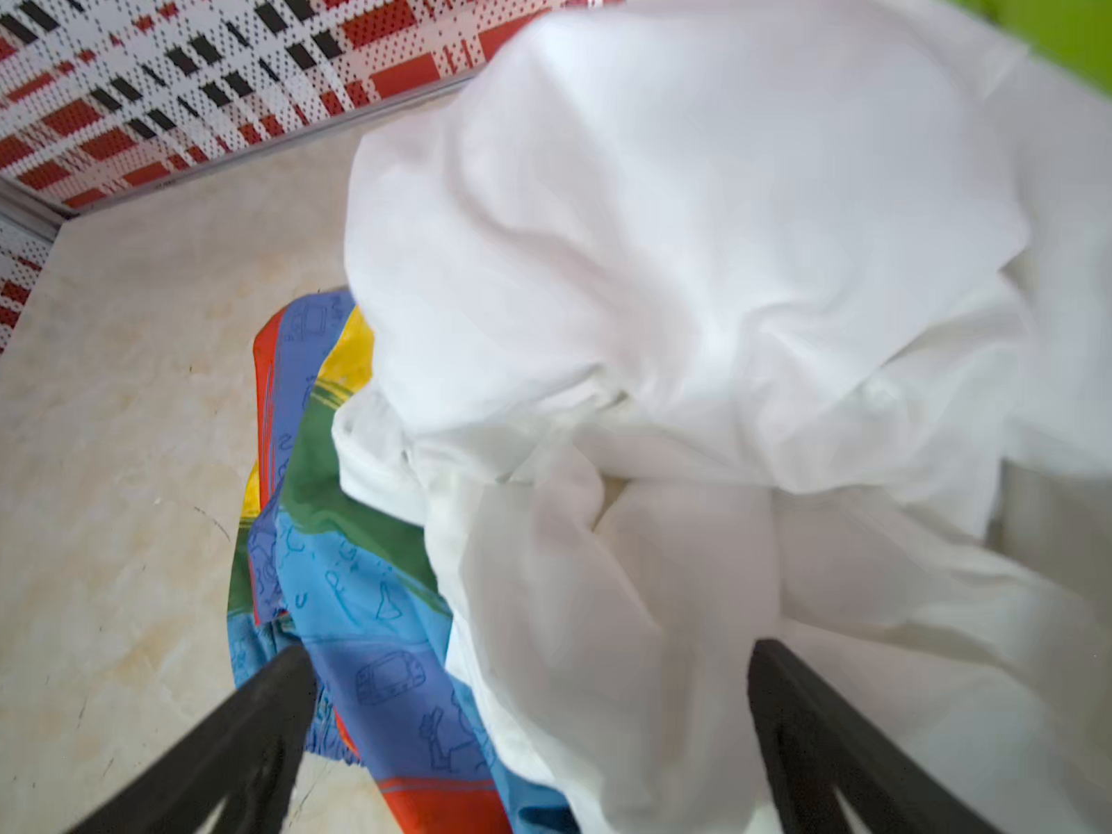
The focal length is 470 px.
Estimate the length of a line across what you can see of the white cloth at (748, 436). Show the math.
True span ≈ 20.7 cm
Endpoints: (362, 499), (1019, 393)
Span in pixels = √((1019 − 362)² + (499 − 393)²) = 665 px
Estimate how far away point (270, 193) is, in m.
0.437
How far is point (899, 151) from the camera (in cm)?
9.7
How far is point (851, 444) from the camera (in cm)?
11.3
